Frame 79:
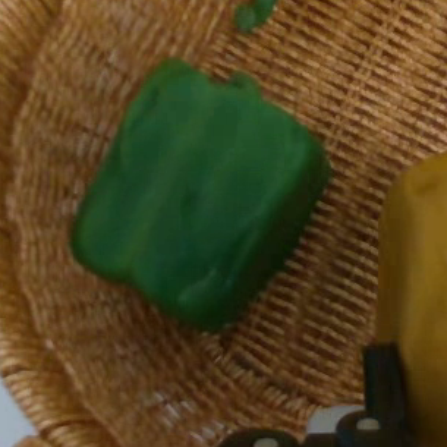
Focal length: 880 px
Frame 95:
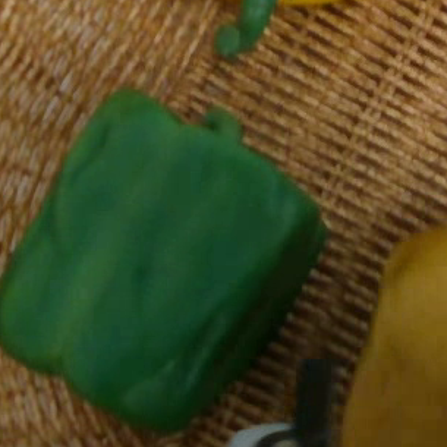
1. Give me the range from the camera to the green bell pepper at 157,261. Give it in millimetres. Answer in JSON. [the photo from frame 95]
{"estimate_mm": 215}
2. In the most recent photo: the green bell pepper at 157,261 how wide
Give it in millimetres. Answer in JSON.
{"estimate_mm": 69}
